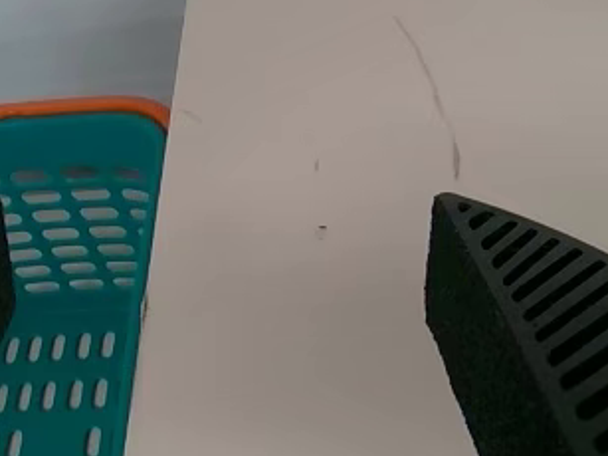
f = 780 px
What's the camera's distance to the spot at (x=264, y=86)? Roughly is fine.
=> I'd say 14 in.
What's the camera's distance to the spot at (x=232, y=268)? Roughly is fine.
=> I'd say 12 in.
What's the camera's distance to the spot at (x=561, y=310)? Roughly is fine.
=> I'd say 4 in.
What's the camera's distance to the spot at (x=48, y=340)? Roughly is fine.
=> I'd say 22 in.
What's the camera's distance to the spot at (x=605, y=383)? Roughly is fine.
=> I'd say 4 in.
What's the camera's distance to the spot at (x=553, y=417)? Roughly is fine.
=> I'd say 3 in.
